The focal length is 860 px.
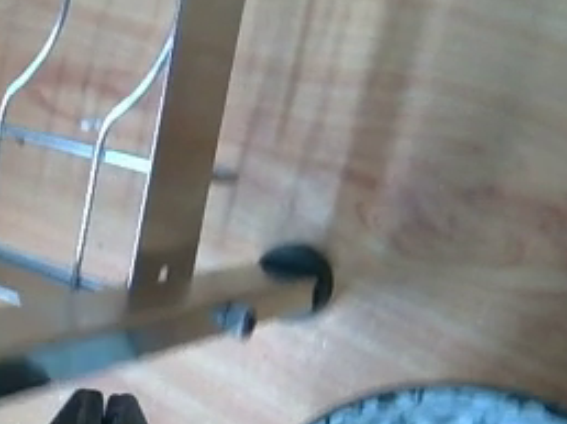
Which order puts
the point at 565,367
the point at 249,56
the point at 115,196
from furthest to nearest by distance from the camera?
1. the point at 115,196
2. the point at 249,56
3. the point at 565,367

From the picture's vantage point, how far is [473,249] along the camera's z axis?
24.1 centimetres

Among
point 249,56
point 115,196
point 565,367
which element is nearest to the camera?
point 565,367

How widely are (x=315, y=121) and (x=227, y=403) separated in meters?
0.093

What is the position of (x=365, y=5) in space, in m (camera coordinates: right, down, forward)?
(0.022, -0.057, 0.251)

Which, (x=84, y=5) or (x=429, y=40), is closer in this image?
(x=429, y=40)

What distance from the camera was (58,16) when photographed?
29.4 centimetres

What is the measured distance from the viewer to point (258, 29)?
0.265m

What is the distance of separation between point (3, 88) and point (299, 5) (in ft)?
0.383

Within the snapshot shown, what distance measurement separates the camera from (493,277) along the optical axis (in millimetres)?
239

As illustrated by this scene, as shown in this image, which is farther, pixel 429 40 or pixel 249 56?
pixel 249 56

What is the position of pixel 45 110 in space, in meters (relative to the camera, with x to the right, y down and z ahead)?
(-0.085, -0.036, 0.299)

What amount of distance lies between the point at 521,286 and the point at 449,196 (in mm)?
31

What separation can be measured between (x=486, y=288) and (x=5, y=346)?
147 millimetres

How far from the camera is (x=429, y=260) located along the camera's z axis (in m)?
0.246

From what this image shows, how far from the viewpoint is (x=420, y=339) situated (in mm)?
248

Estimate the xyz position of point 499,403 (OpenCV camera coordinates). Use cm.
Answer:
(4.3, 3.9, 18.0)

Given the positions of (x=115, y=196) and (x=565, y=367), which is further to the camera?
(x=115, y=196)

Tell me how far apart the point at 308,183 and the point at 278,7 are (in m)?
0.053

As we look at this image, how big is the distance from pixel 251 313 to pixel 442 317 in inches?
2.59

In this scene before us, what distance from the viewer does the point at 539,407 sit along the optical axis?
177 millimetres

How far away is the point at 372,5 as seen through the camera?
251mm

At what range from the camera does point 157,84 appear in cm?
28.1
